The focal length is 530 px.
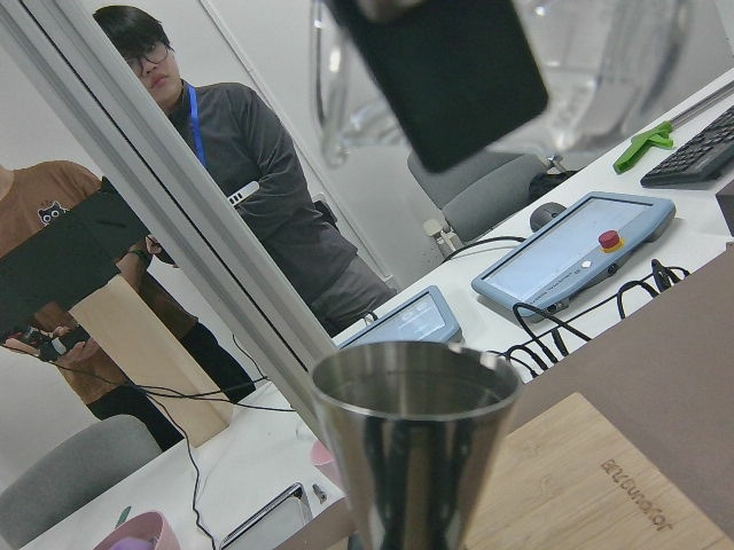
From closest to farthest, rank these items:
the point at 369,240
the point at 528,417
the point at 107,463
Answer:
1. the point at 528,417
2. the point at 107,463
3. the point at 369,240

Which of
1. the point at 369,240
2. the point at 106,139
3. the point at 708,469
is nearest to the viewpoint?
the point at 708,469

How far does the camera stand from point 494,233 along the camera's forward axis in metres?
1.20

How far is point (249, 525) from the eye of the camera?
0.75 m

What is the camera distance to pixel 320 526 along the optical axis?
0.53m

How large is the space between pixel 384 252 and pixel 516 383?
2275 mm

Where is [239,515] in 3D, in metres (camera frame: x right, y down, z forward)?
(-0.204, 0.376, 0.845)

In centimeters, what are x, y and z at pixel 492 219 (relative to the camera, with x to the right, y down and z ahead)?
(47.8, -22.5, 204.0)

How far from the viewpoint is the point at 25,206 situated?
1.46 meters

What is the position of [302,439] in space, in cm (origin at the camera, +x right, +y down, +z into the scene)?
(-11.4, 28.2, 93.2)

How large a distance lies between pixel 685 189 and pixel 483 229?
3.832ft

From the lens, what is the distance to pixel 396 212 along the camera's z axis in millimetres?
2451

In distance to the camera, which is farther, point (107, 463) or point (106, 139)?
point (107, 463)

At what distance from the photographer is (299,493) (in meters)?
0.77

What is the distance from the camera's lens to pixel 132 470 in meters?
1.28

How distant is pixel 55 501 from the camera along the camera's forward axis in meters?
1.30

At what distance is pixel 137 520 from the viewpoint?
0.82 metres

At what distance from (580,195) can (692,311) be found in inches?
25.69

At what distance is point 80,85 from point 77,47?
0.03 m

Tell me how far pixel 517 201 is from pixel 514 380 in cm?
192.0

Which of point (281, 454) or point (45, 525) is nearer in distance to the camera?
point (281, 454)

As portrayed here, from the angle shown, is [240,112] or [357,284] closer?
[240,112]

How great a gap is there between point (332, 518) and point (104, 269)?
0.75m
